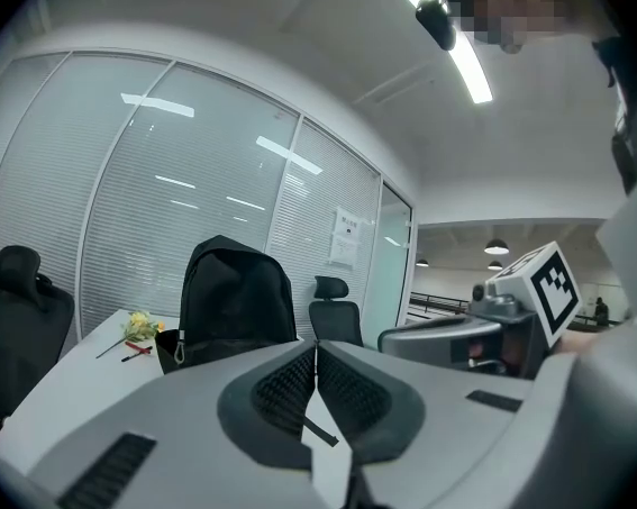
how far away is the surface at column 189, row 208 from the camera in this shot
Answer in inches. A rough figure will do. Return JSON. Answer: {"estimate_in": 30}
The backpack — depth, in inches? A rough figure will do. Return JSON. Answer: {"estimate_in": 13}
